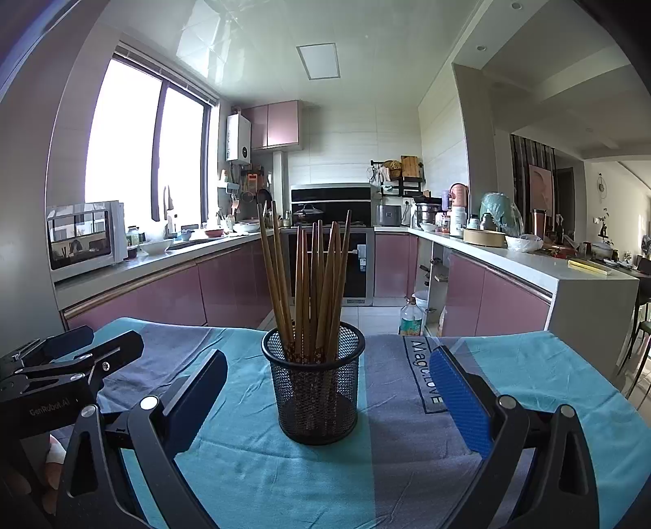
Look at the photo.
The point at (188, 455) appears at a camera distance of 16.9 centimetres.
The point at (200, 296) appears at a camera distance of 110.2 centimetres.
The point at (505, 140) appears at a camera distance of 227.9 centimetres.
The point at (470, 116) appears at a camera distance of 132.0 centimetres.
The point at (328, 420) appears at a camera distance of 19.7 centimetres.
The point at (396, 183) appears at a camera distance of 263.4 centimetres.
